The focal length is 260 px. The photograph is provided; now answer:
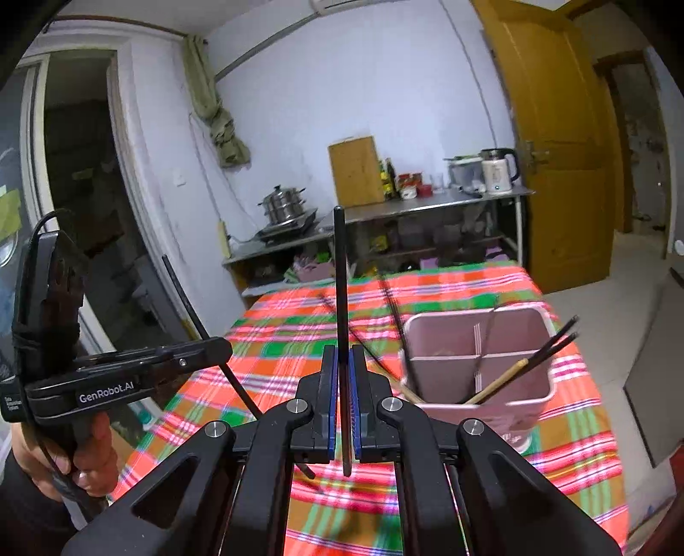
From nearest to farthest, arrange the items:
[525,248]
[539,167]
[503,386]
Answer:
[503,386] → [539,167] → [525,248]

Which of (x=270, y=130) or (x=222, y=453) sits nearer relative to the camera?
(x=222, y=453)

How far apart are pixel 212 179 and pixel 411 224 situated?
50.90 inches

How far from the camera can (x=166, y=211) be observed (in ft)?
3.707

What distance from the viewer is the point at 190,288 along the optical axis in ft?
4.218

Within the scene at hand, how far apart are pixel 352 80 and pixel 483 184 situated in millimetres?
1035

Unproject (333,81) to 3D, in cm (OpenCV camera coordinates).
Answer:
(-3.8, -131.7, 131.5)

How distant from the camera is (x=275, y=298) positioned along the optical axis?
75.9cm

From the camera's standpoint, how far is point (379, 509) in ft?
0.664

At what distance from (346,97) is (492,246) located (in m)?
1.312

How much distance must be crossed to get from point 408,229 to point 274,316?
1170 millimetres

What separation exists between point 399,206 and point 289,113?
983mm

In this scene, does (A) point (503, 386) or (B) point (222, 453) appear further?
(A) point (503, 386)

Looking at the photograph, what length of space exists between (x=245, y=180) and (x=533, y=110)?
1.928 meters

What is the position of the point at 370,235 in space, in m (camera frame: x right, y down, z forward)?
(0.194, -0.329, 1.633)

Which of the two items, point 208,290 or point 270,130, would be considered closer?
point 208,290

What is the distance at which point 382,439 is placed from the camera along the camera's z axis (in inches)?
2.62

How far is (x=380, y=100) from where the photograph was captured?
1333 mm

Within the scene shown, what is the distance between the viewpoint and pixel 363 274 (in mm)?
1727

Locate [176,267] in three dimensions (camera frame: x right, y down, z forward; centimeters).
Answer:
(-87.1, -10.6, 121.8)

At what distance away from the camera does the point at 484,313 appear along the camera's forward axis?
23.7 cm

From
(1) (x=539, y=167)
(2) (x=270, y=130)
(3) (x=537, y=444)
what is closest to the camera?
(3) (x=537, y=444)

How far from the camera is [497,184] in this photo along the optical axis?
41.52 inches
